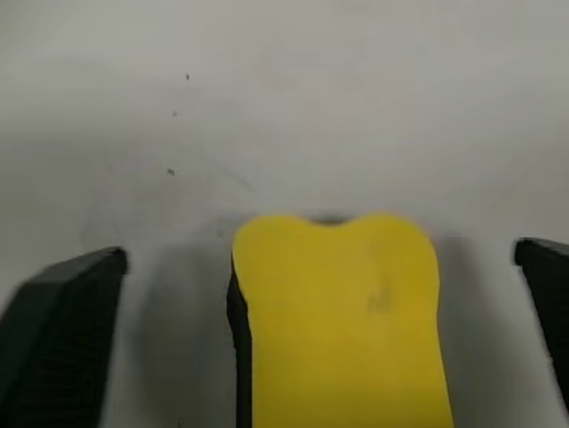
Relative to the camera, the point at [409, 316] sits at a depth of 9.9 cm.
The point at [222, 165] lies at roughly 12.7 cm from the camera.
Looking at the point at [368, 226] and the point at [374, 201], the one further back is the point at [374, 201].
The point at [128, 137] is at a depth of 12.6 cm.
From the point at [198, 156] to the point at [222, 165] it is 0.6 cm.
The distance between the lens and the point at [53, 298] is 7.4 cm.
